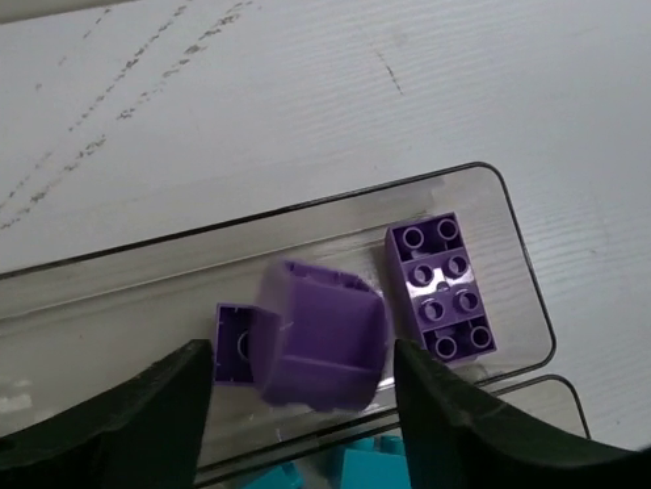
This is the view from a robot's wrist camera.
[request] Which direction, right or left, gets the blurred purple brick at (323, 337) over to the flat purple brick at (445, 291)? Format: JSON
[reply] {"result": "right"}
[request] in terms of distance from the camera, is the blurred purple brick at (323, 337) farther or closer than the flat purple brick at (445, 291)? Format: JSON
[reply] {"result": "closer"}
